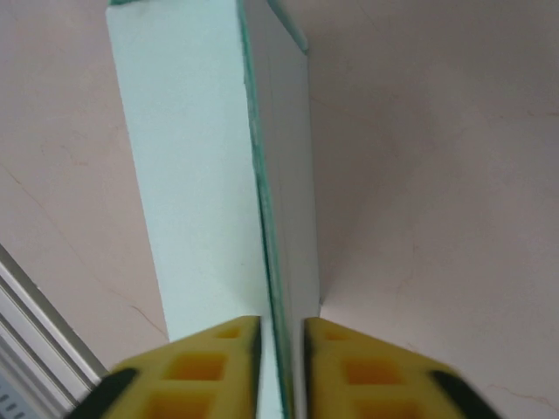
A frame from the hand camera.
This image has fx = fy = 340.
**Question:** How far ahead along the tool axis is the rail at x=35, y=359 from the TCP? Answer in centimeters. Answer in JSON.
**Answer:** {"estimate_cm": 13.0}

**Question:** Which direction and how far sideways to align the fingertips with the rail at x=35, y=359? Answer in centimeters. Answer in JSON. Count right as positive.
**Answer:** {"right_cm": -20.9}

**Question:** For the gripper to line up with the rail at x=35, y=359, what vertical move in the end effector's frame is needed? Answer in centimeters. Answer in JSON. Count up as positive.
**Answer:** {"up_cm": -17.1}

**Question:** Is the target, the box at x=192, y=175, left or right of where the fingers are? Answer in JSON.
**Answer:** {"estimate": "left"}

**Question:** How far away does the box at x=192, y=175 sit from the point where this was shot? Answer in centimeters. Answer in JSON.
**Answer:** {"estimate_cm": 9.1}

